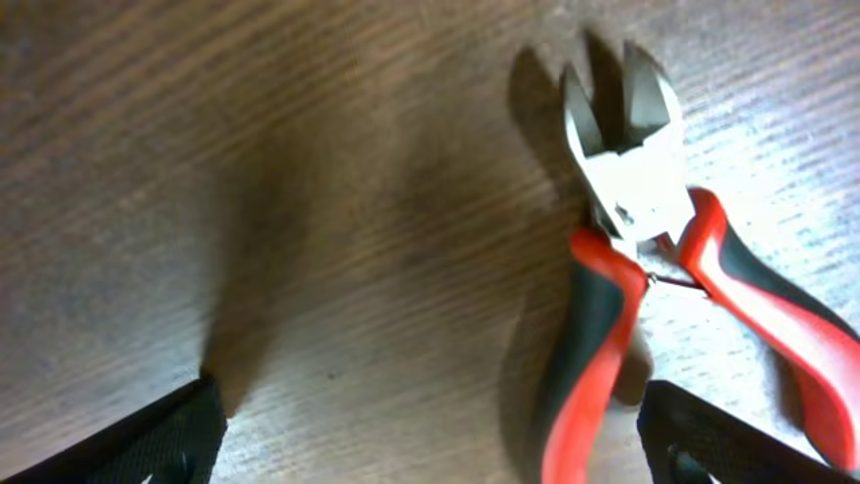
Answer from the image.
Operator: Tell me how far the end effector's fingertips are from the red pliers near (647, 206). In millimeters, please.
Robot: around 59 mm
